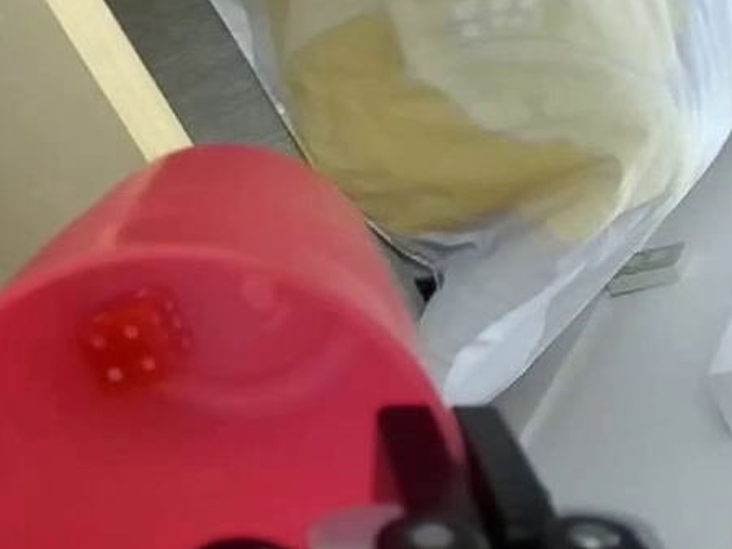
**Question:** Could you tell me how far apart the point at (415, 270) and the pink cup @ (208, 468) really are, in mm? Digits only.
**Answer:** 927

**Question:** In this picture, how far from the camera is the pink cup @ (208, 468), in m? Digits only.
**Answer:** 0.218

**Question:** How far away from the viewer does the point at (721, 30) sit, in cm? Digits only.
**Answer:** 111.3

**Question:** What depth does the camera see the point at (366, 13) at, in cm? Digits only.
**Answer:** 98.4

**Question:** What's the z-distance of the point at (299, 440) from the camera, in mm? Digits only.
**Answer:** 222

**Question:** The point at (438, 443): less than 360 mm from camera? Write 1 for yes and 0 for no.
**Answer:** 1

